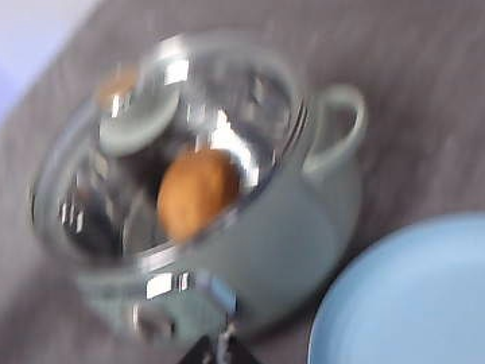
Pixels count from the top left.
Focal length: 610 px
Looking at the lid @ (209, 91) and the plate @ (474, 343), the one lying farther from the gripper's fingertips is the lid.
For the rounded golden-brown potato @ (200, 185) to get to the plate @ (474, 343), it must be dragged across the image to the right.
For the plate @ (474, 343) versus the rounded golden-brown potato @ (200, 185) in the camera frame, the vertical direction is down.
